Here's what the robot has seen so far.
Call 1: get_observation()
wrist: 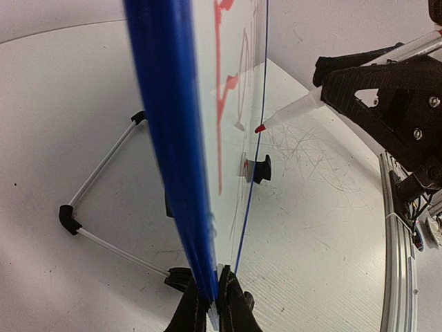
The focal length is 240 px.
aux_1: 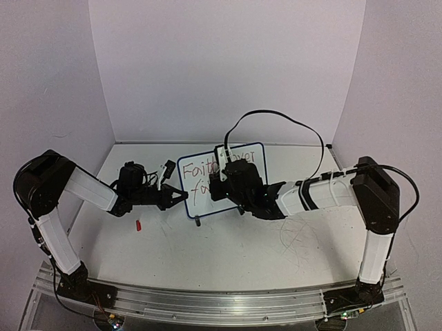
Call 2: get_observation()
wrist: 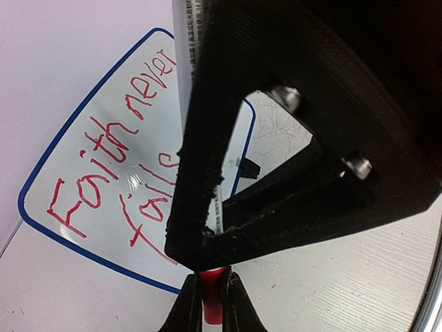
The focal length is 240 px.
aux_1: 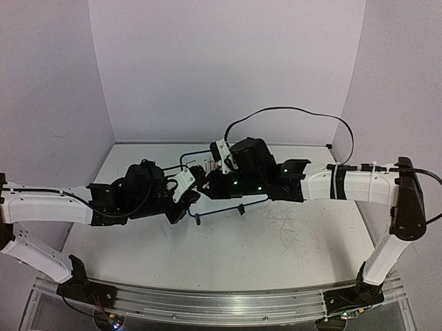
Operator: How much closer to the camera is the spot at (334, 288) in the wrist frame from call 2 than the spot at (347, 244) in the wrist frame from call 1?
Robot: 0.075 meters.
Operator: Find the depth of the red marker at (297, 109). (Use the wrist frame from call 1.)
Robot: 0.121 meters.
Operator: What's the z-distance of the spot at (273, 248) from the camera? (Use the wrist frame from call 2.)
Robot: 0.059 meters.
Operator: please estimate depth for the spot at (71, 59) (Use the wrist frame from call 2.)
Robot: 0.449 meters.
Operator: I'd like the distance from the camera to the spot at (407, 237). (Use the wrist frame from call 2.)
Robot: 0.220 meters.
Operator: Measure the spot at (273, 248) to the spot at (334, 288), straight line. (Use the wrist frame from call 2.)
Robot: 0.237 meters.
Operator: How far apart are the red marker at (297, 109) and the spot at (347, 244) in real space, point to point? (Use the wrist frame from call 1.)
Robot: 0.275 meters.
